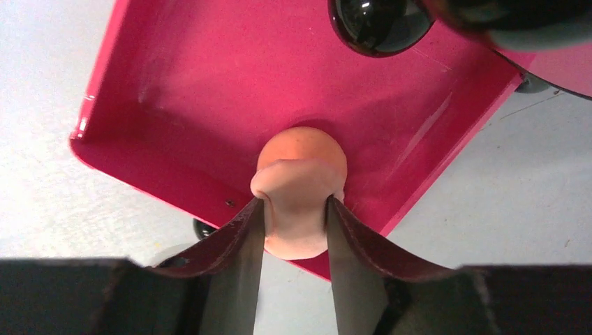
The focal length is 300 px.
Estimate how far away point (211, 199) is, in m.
0.172
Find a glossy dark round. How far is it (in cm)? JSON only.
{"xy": [378, 24], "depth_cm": 7.9}
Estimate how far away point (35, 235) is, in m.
0.209
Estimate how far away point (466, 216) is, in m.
0.216
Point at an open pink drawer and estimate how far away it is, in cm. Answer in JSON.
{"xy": [210, 105], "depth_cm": 17.4}
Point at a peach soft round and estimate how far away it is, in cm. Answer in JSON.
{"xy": [296, 199], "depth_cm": 14.3}
